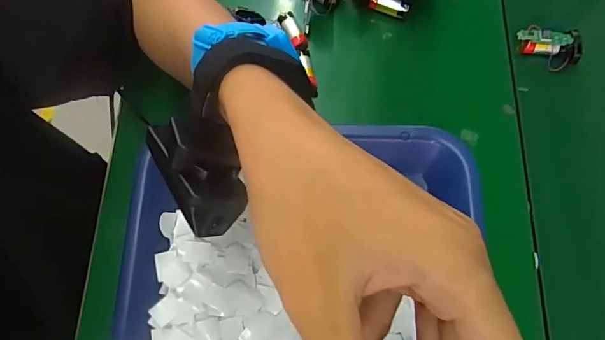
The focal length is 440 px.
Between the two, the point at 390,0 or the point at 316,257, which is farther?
the point at 390,0

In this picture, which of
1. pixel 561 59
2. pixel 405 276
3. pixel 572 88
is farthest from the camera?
pixel 572 88

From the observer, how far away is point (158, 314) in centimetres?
30.7

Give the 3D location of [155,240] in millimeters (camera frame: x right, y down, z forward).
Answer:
(-108, 52, 323)

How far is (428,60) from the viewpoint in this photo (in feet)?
1.436

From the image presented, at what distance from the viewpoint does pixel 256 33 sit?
223 mm

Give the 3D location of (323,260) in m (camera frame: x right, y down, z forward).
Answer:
(0.007, 0.030, 0.145)

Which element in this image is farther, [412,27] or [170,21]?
[412,27]

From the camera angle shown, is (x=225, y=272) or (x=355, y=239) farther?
(x=225, y=272)

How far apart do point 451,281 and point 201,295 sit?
0.730 feet

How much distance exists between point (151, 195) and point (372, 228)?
0.754 ft

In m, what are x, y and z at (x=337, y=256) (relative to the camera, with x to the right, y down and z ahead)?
(0.011, 0.028, 0.143)

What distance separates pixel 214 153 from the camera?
0.215 m

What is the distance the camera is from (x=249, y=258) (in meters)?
0.324

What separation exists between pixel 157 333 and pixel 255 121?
20.2 cm

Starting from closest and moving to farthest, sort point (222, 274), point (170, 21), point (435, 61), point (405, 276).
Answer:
point (405, 276)
point (170, 21)
point (222, 274)
point (435, 61)

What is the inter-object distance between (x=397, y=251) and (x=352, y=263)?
0.015m

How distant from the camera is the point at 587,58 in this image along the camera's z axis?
18.80 inches

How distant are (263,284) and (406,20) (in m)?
0.272

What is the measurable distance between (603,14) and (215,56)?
43.2 cm

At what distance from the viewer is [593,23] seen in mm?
454

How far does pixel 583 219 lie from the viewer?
0.535 metres

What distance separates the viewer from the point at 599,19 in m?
0.451
